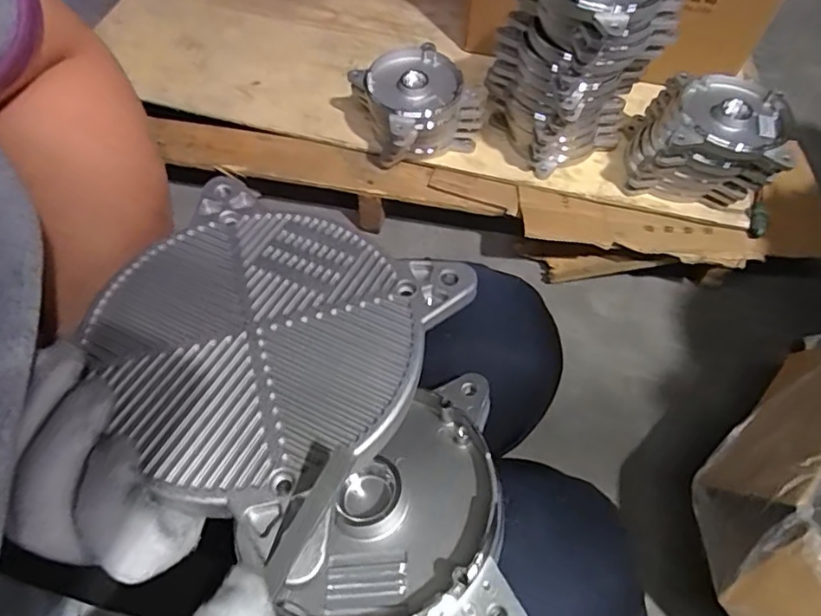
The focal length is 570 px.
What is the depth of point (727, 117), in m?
0.68
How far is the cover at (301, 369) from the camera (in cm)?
23.4
